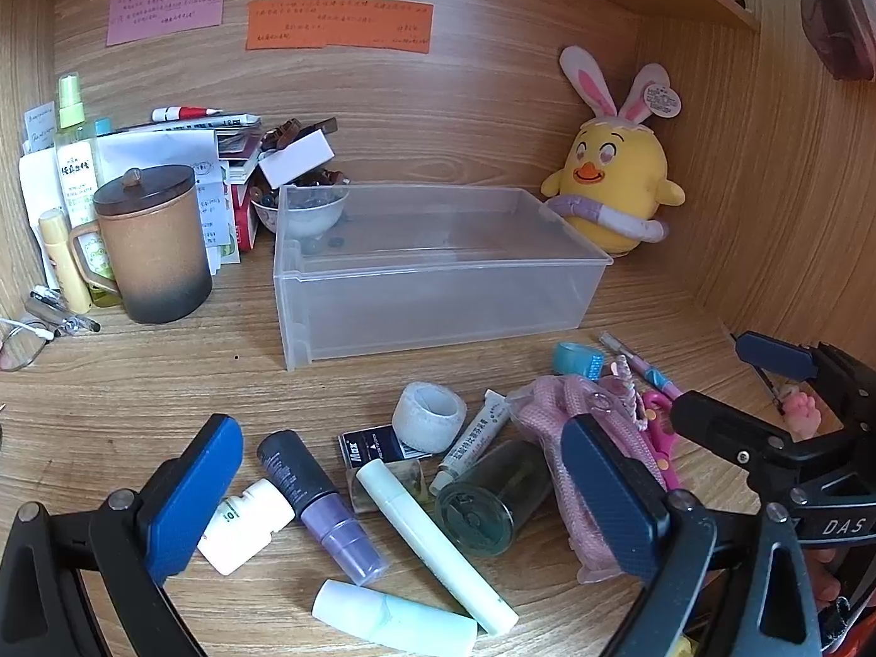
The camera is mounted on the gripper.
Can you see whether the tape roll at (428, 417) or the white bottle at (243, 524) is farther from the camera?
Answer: the tape roll
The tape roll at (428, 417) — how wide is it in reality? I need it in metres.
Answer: approx. 0.038 metres
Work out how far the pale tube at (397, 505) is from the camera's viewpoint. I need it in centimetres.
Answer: approx. 16.3 centimetres
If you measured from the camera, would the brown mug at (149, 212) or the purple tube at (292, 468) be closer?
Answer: the purple tube
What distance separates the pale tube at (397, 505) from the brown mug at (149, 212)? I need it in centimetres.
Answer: approx. 24.7 centimetres
